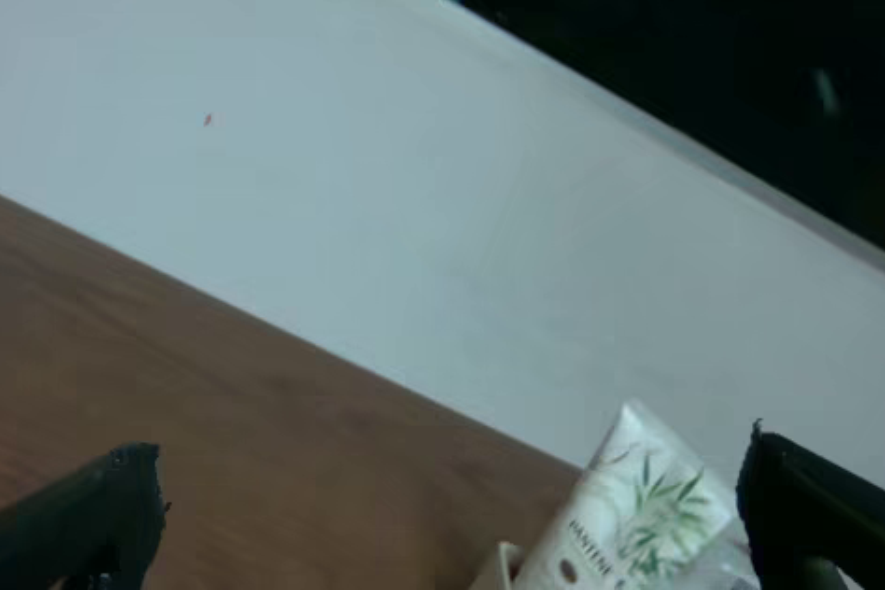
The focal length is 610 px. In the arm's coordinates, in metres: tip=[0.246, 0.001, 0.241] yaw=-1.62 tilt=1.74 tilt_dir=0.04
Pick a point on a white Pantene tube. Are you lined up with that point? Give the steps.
White Pantene tube: at (648, 508)
Where the gripper would land, going straight down: below the image
Gap right in the image ≈ 0.157 m
Gap up in the image ≈ 0.167 m
Image right, in the arm's axes = (cos(yaw), sin(yaw)) = (cos(-1.62), sin(-1.62)) = (-0.049, -0.999)
Image up, in the arm's axes = (-sin(yaw), cos(yaw)) = (0.999, -0.049)
Move = gap right × image right + gap up × image up = 0.157 × (-0.049, -0.999) + 0.167 × (0.999, -0.049) = (0.159, -0.165) m
New position = tip + move = (0.246, 0.001) + (0.159, -0.165) = (0.405, -0.164) m
Distance to move = √(0.159² + (-0.165)²) = 0.229 m
Lined up (within 0.02 m)? 0.229 ≥ 0.02, so no
